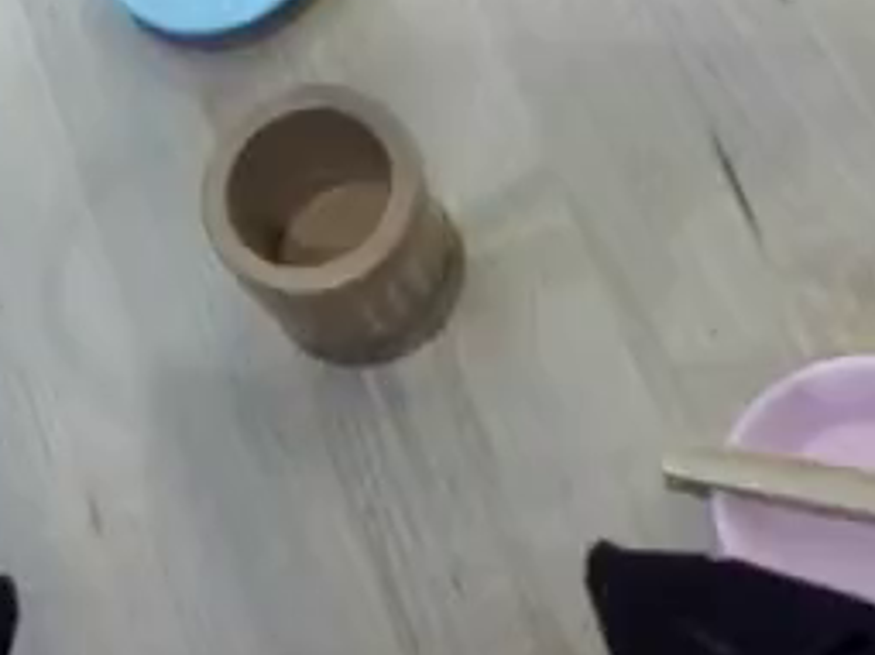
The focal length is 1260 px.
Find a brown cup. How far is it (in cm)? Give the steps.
Pixel: (351, 293)
Edges: (267, 103), (393, 355)
Size in pixels = √((393 − 267)² + (355 − 103)²) = 282 px
True size ≈ 7.8 cm
Distance from the camera = focal length × true size ÷ size in pixels = 1260 × 7.8 ÷ 282 = 34.9 cm
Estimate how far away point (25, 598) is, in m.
0.380
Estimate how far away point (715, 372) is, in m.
0.345
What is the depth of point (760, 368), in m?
0.343
